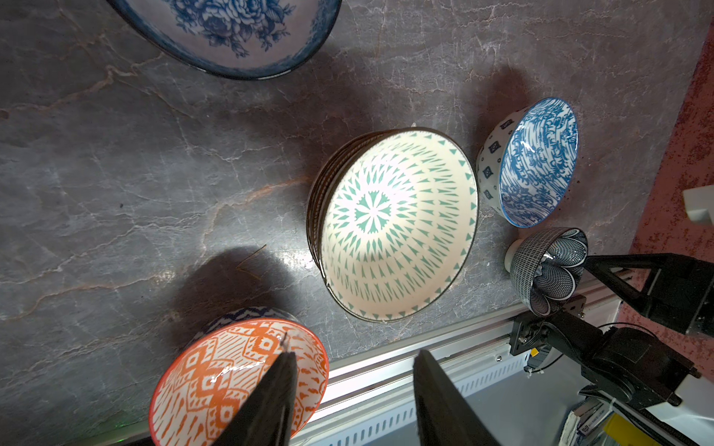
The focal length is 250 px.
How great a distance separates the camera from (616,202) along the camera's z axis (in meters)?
0.46

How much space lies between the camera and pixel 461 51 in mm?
243

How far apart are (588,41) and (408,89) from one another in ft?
0.91

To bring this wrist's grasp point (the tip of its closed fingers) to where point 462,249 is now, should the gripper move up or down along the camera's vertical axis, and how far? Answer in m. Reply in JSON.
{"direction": "up", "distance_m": 0.031}

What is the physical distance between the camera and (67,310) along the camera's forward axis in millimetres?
168

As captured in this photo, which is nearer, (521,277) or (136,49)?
(136,49)

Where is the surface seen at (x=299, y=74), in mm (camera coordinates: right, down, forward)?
(-41, -104, 190)

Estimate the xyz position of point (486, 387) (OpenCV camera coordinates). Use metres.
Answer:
(0.228, 0.267, 0.429)

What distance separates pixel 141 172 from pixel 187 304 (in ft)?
0.32

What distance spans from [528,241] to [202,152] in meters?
0.36

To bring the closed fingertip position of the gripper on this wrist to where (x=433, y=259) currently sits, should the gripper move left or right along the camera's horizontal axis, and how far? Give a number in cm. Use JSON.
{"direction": "right", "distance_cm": 6.0}

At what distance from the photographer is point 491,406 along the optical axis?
45.3cm

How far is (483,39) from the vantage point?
0.819ft

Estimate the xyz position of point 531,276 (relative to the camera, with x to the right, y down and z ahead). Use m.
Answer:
(0.209, 0.060, 0.294)

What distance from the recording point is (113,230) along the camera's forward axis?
16.8 centimetres

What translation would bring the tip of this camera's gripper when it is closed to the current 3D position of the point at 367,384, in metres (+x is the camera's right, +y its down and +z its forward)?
(0.017, 0.137, 0.212)

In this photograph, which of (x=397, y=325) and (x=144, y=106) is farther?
(x=397, y=325)

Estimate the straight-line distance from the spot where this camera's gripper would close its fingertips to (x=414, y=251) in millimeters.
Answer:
121

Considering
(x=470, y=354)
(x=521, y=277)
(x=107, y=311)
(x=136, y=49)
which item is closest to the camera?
(x=136, y=49)

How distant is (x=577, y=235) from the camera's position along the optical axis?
1.055 feet

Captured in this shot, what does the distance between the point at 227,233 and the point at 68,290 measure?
3.99 inches

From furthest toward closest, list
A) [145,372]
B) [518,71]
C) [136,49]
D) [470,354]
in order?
[470,354] → [518,71] → [145,372] → [136,49]

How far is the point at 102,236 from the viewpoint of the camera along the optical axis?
0.546ft

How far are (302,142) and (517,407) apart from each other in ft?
2.07

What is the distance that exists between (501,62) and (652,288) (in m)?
0.27

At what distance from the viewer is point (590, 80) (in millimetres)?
337

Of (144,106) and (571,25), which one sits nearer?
(144,106)
